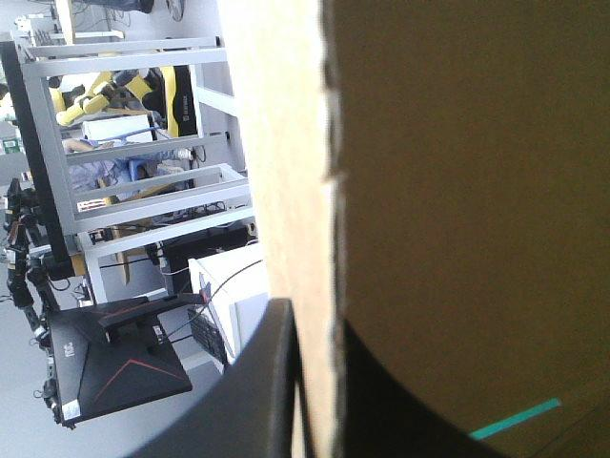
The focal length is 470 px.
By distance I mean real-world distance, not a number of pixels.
spatial distance pixel (31,77) to pixel (90,287) ... 0.84 m.
estimated depth of pixel (91,18) ... 4.40 m.
Euclidean distance pixel (241,404) to pixel (91,18) ... 5.05 m.
pixel (147,167) depth from viewpoint ... 3.33 m.
pixel (79,110) / pixel (112,409) distance ... 2.43 m.
pixel (79,110) z distance from camera ... 3.22 m.
closer: pixel (90,287) or pixel (112,409) ... Pixel (112,409).
